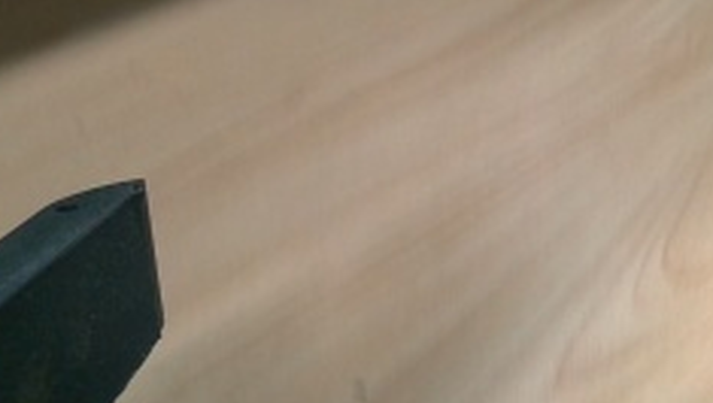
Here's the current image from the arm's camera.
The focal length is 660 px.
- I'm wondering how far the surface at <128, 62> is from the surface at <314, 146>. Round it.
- About 10cm apart.
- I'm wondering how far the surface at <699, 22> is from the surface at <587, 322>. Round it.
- About 19cm apart.
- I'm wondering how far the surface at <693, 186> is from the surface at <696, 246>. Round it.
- About 3cm apart.
